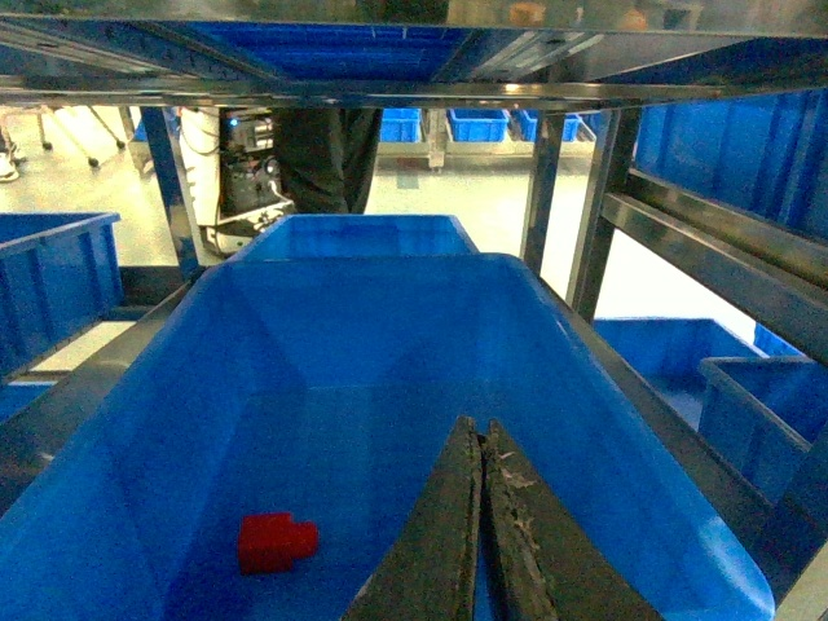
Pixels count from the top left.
<question>ok so the steel shelf at pixel (x=588, y=223) and the red block at pixel (x=273, y=541), which one is further away from the camera in this shot
Answer in a sentence.</question>
<answer>The steel shelf is the more distant one.</answer>
<question>I need the width of the red block at pixel (x=273, y=541). Tell me briefly.</question>
<answer>Roughly 56 millimeters.</answer>
